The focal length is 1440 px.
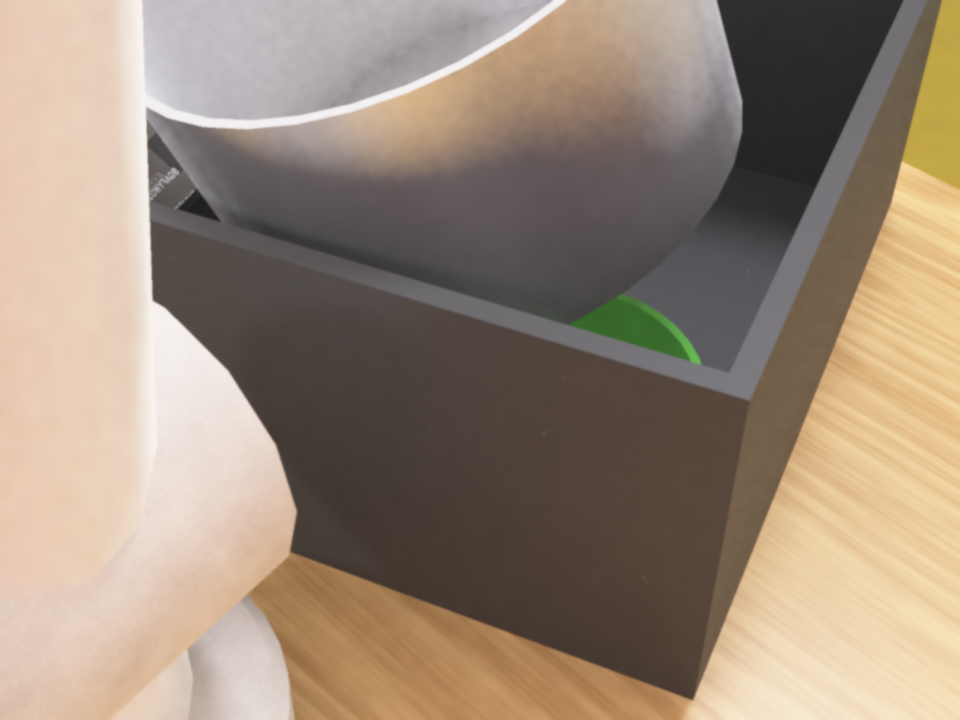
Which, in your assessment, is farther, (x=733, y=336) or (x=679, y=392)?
(x=733, y=336)

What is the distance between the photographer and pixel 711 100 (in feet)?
1.35

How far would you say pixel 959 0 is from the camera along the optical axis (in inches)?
84.42

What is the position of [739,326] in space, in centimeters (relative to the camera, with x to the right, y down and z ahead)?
(9.4, -1.2, 52.5)

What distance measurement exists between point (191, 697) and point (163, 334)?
0.11 m

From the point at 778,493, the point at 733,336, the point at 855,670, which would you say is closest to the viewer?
the point at 855,670

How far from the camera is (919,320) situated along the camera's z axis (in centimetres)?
53.2

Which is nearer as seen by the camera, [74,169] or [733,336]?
[74,169]

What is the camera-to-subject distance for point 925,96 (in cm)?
195.3

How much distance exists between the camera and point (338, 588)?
1.444ft

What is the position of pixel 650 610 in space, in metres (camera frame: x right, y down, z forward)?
(0.046, 0.068, 0.394)

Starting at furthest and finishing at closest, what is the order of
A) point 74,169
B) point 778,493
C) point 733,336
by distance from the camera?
point 733,336 → point 778,493 → point 74,169

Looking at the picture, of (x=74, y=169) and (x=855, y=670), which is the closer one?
(x=74, y=169)

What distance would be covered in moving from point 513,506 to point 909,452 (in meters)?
0.16

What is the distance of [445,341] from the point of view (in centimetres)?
36.0

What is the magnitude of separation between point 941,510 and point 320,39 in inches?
10.37

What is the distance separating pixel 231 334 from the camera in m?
0.39

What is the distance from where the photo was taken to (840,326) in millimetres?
522

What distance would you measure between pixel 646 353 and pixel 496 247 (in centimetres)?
6.4

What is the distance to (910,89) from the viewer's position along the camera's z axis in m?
0.51

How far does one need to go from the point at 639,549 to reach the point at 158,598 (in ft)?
0.43

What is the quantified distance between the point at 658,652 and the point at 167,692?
0.14 meters

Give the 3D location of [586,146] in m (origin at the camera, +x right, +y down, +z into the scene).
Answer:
(0.028, -0.056, 0.376)
